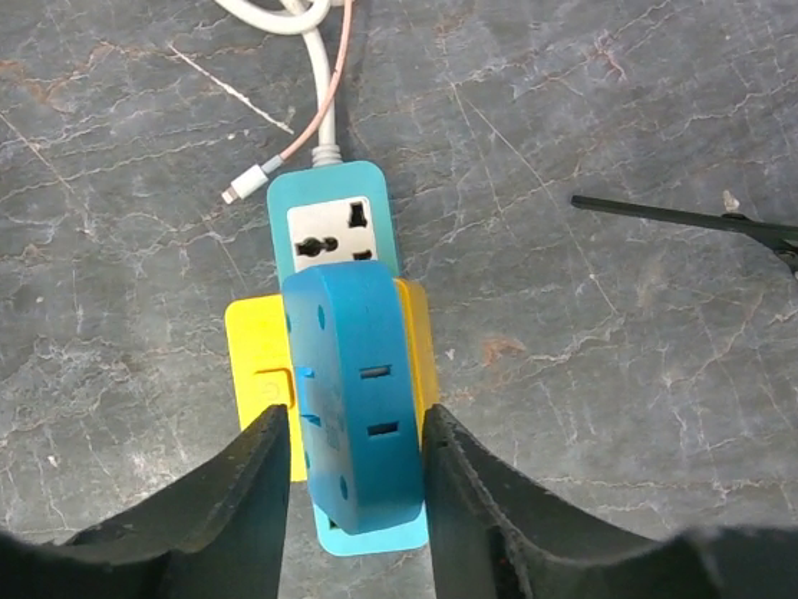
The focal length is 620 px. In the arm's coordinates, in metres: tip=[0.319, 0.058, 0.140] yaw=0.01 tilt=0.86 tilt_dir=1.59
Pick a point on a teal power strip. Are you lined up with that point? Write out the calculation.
Teal power strip: pixel (325, 197)
Where the gripper would land if it went straight down: (354, 416)
Gap right in the picture ≈ -0.013 m
Gap up in the picture ≈ 0.073 m
Picture right, in the arm's axes = (cos(yaw), sin(yaw)) = (cos(0.01), sin(0.01)) = (1.000, 0.010)
Picture up, in the arm's axes = (-sin(yaw), cos(yaw)) = (-0.010, 1.000)
Move = gap right × picture right + gap up × picture up = -0.013 × (1.000, 0.010) + 0.073 × (-0.010, 1.000) = (-0.014, 0.073) m
New position = tip + move = (0.319, 0.058) + (-0.014, 0.073) = (0.305, 0.131) m
Distance to move = √((-0.014)² + 0.073²) = 0.074 m
Lined up (within 0.02 m)? 0.074 ≥ 0.02, so no
